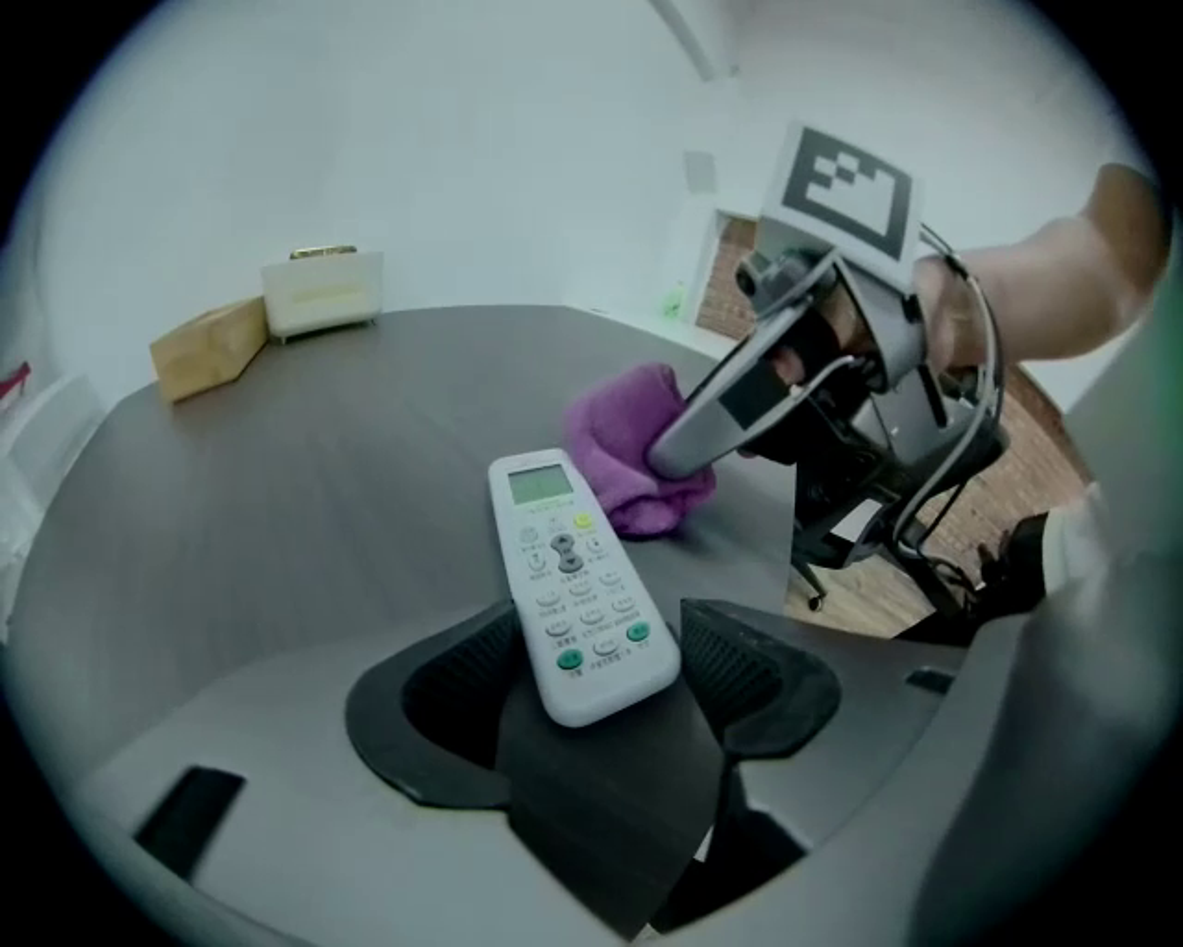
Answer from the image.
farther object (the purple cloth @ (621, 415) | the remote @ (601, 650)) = purple cloth
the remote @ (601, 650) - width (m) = 0.044
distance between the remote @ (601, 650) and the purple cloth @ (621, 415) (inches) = 4.2
